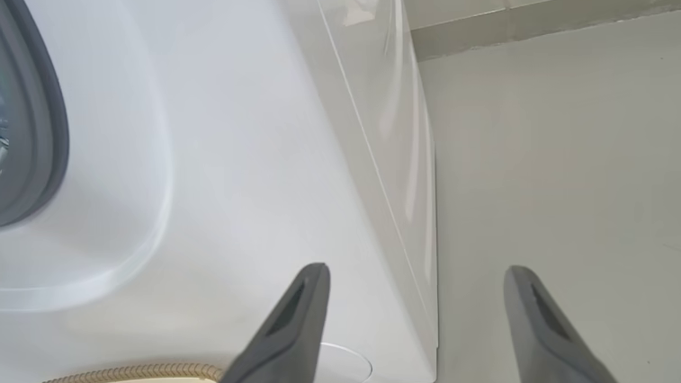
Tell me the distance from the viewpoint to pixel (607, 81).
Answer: Somewhere near 67.9 centimetres.
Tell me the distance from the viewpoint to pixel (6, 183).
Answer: Somewhere near 31.6 centimetres.
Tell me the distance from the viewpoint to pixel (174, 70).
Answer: Somewhere near 21.5 centimetres.
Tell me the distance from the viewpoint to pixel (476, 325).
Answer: Somewhere near 45.4 centimetres.
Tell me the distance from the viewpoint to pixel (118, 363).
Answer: Somewhere near 44.4 centimetres.
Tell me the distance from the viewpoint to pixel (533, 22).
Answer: Somewhere near 81.8 centimetres.
